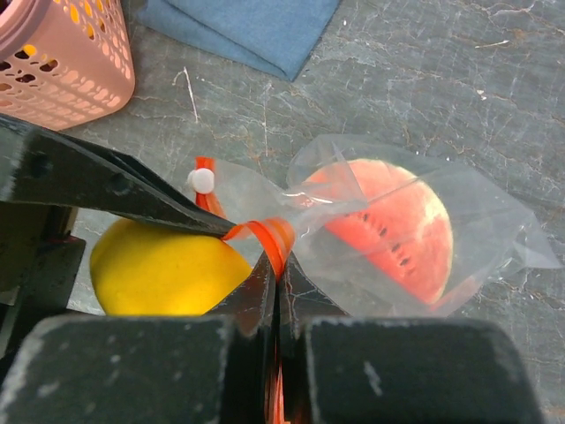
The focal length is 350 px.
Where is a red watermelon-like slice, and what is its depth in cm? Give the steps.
Location: (403, 234)
Endpoints: (370, 261), (427, 186)
Apparent size = sqrt((427 - 370)^2 + (261 - 186)^2) = 94 px
Real size ≈ 9.3 cm
Distance = focal length * real size / apparent size = 350 * 9.3 / 94 = 34.6 cm
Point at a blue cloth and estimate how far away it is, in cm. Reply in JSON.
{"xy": [271, 35], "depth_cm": 37.2}
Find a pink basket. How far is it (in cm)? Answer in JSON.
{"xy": [65, 56], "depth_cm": 28.4}
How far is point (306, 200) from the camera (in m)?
0.351
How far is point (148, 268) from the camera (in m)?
0.147
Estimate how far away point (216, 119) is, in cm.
38.3
